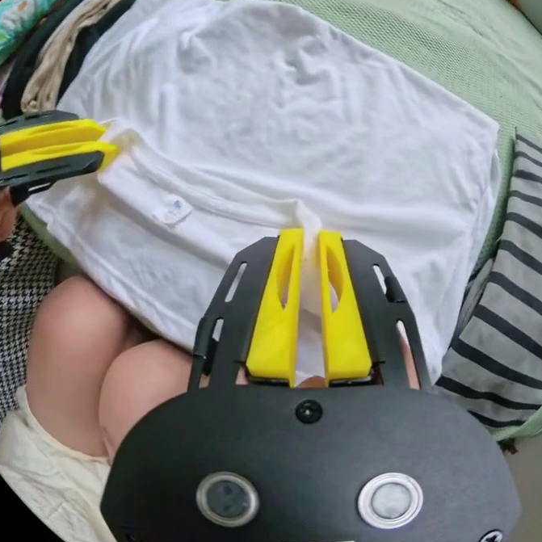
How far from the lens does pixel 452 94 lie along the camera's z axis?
17.2 cm

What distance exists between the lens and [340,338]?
0.07 m

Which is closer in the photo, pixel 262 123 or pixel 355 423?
pixel 355 423

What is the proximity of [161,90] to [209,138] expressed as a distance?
0.10 m

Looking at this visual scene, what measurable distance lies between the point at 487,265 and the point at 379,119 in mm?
203

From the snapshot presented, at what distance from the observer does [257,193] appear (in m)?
0.21

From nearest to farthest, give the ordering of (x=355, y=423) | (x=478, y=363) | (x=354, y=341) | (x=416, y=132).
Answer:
(x=355, y=423)
(x=354, y=341)
(x=478, y=363)
(x=416, y=132)

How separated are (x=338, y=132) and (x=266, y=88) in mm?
101

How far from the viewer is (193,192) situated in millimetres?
212

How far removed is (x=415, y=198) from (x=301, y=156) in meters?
0.13

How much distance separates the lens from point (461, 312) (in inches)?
6.79

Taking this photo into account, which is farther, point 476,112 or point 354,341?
point 476,112

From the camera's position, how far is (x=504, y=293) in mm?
140

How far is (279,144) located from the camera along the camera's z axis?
0.691ft

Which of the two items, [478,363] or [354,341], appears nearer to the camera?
[354,341]

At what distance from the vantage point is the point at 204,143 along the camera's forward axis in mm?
217

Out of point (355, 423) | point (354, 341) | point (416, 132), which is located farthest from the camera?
point (416, 132)

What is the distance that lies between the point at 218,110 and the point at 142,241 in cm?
16.6

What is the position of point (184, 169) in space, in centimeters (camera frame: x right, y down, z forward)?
(-9.3, -10.1, 21.3)

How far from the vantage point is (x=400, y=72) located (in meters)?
0.18

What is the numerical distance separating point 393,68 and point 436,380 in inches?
14.90

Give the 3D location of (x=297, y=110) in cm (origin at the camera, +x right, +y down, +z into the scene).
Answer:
(2.2, -17.4, 20.5)

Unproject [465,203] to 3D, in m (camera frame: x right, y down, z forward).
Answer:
(0.216, -0.070, 0.182)
